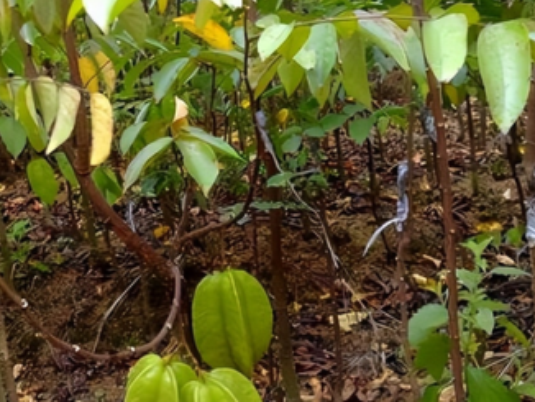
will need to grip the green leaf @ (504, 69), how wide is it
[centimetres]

3.5

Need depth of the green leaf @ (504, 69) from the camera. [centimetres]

72.4

